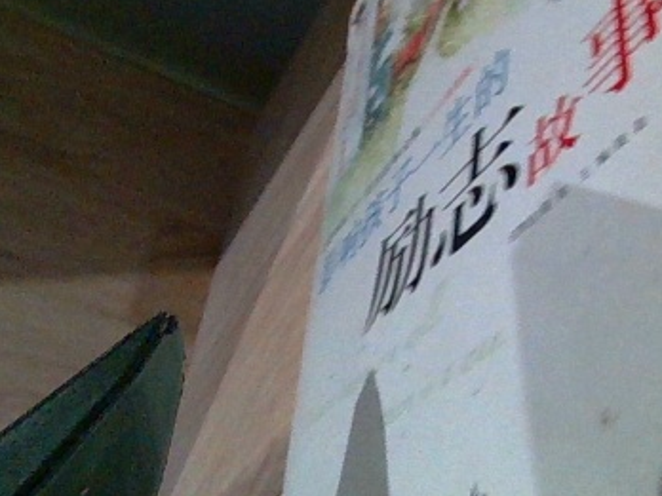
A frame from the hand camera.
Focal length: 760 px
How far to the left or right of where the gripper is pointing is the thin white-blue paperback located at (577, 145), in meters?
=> 0.013 meters to the right, roughly.
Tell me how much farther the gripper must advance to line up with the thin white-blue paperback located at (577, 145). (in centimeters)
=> The thin white-blue paperback located at (577, 145) is 1.8 centimeters ahead.
